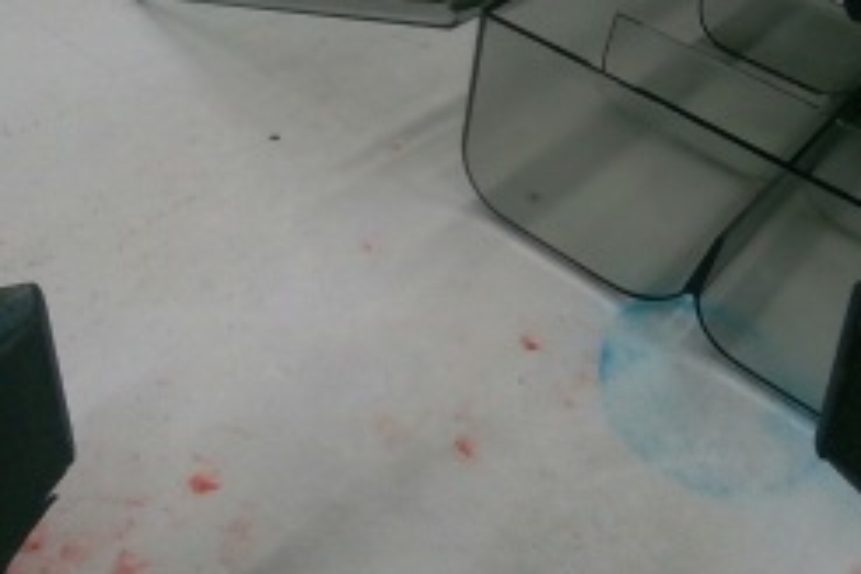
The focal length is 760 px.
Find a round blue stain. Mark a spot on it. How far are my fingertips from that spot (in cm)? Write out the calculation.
Where the fingertips would meet: at (440, 324), depth ≈ 10.8 cm
Round blue stain: at (698, 418), depth ≈ 14.8 cm
Ahead = object depth − fingertip depth = 14.8 − 10.8 = 4.0 cm
Right of the fingertips ≈ 5.2 cm
Down from the fingertips ≈ 1.6 cm
Distance = √(ahead² + right² + down²) = √(4.0² + 5.2² + 1.6²) = 6.8 cm
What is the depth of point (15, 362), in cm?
7.0
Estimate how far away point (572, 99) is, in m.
0.14
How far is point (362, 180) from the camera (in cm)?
18.2
